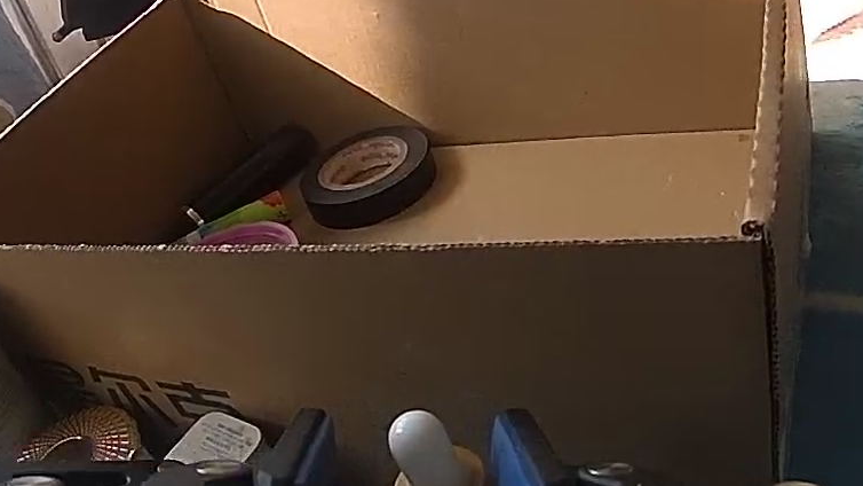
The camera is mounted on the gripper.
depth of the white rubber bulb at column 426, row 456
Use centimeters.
13.5
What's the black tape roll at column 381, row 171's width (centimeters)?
6.5
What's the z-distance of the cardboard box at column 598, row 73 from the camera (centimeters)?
37.8
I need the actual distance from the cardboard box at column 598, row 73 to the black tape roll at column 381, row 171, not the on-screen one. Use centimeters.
12.1
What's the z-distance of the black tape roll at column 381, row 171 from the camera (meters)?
0.432
